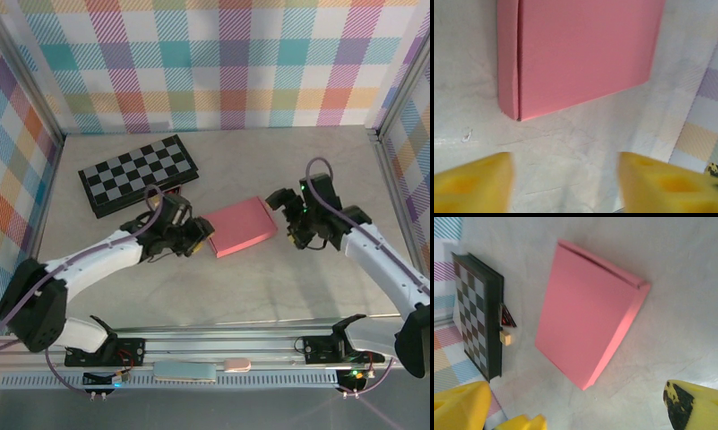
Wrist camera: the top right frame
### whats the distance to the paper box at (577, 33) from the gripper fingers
Around 4.4 inches to the paper box at (577, 33).

